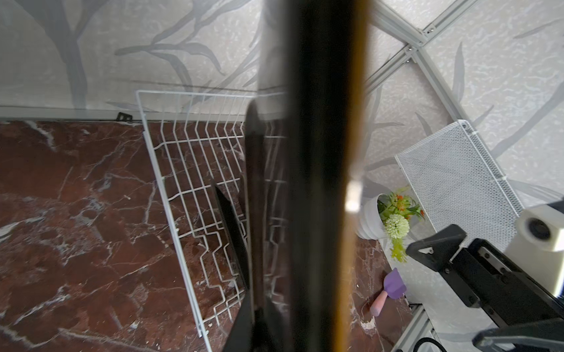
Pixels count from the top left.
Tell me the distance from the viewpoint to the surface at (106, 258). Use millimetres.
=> Approximately 359 mm
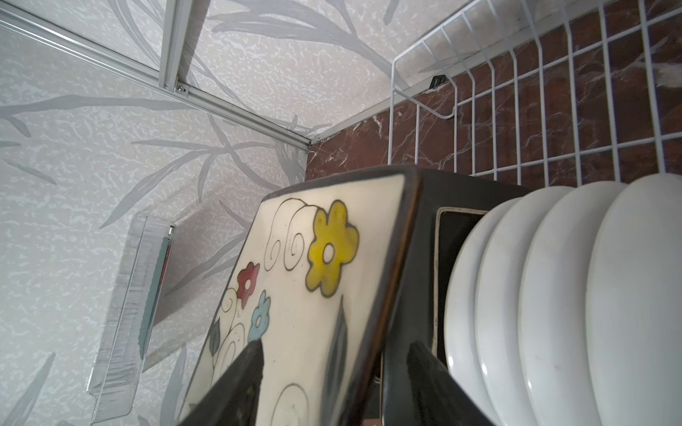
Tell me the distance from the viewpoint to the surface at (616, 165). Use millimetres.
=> Approximately 242 mm
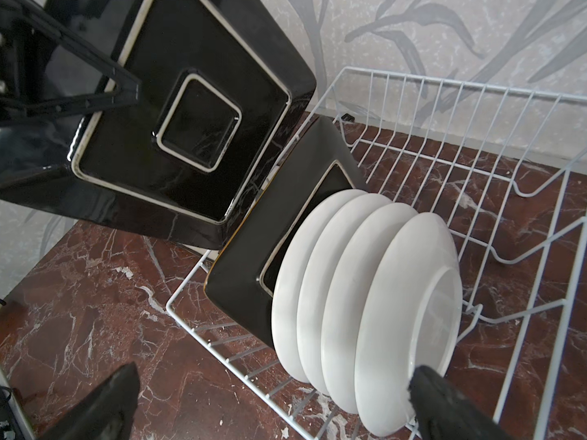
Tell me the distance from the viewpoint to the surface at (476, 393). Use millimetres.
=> Approximately 319 mm
